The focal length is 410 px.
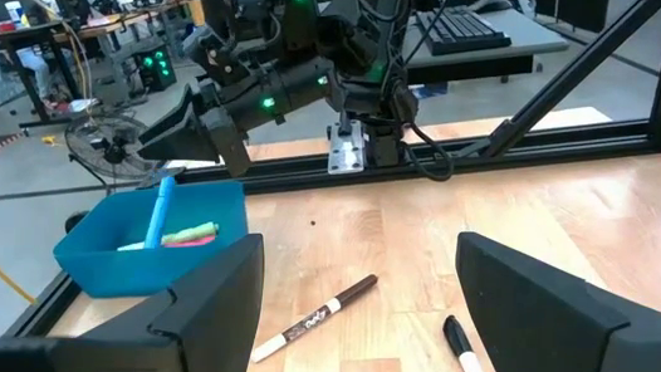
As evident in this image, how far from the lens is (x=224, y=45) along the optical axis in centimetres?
35.7

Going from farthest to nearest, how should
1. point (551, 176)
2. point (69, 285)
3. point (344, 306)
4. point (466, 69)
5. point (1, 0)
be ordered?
point (1, 0), point (466, 69), point (551, 176), point (69, 285), point (344, 306)

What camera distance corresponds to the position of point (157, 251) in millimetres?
394

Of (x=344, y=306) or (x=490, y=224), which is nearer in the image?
(x=344, y=306)

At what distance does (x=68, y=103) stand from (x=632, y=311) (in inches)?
176.66

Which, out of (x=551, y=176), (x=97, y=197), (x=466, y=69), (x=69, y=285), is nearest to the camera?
(x=69, y=285)

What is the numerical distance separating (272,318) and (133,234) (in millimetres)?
248

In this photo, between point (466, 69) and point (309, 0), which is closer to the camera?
point (309, 0)

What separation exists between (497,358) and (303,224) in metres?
0.424

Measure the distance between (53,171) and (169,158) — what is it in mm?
3233

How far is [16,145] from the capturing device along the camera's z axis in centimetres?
363.6

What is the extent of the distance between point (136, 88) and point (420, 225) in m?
4.300

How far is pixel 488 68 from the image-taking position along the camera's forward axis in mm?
845

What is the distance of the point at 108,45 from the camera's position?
379.5 cm

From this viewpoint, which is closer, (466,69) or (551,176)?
(551,176)

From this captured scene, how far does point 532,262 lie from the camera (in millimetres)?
86

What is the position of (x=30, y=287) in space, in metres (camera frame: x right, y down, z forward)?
(-1.370, 0.462, 1.815)

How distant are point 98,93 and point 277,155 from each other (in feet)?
12.537

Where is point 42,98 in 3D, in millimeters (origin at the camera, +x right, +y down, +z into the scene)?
(-2739, -829, 3733)

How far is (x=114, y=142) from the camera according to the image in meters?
2.248

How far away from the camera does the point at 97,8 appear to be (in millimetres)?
3948

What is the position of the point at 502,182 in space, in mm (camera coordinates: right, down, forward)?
(219, -4, 526)

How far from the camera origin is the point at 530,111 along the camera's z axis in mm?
519
